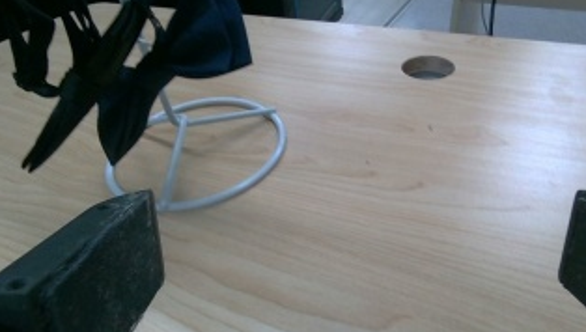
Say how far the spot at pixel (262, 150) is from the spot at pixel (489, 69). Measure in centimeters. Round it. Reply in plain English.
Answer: The estimated distance from the spot at pixel (489, 69) to the spot at pixel (262, 150) is 22 cm.
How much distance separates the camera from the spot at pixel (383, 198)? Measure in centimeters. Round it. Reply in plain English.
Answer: The camera sees the spot at pixel (383, 198) at a depth of 25 cm.
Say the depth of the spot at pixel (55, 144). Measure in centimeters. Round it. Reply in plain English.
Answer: The spot at pixel (55, 144) sits 22 cm from the camera.
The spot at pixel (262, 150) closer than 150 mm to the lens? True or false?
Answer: False.
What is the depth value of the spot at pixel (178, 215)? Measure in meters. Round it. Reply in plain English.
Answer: The range from the camera to the spot at pixel (178, 215) is 0.27 m.
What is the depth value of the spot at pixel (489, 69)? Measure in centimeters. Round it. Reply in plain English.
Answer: Measured from the camera, the spot at pixel (489, 69) is 36 cm away.
